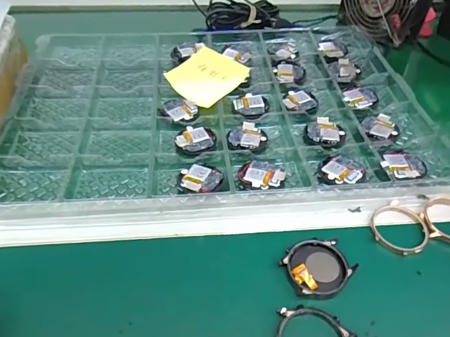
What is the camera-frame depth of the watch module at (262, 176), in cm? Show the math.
Edges: (237, 174), (286, 175)
Physical size across the line of sight ≈ 4.6 cm
Apparent size = sqrt((286 - 237)^2 + (175 - 174)^2) = 49 px
Focal length ≈ 380 px
Distance from the camera = focal length * physical size / apparent size = 380 * 4.6 / 49 = 35.7 cm
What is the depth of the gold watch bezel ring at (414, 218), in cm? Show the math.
Edges: (371, 214), (426, 244)
Physical size across the line of sight ≈ 5.2 cm
Apparent size = sqrt((426 - 371)^2 + (244 - 214)^2) = 63 px
Distance from the camera = focal length * physical size / apparent size = 380 * 5.2 / 63 = 31.4 cm
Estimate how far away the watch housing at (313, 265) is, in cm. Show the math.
Edges: (293, 245), (338, 293)
Physical size across the line of sight ≈ 4.9 cm
Apparent size = sqrt((338 - 293)^2 + (293 - 245)^2) = 66 px
Distance from the camera = focal length * physical size / apparent size = 380 * 4.9 / 66 = 28.2 cm
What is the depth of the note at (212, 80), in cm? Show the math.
Edges: (163, 75), (249, 68)
Physical size across the line of sight ≈ 10.2 cm
Apparent size = sqrt((249 - 163)^2 + (75 - 68)^2) = 86 px
Distance from the camera = focal length * physical size / apparent size = 380 * 10.2 / 86 = 45.1 cm
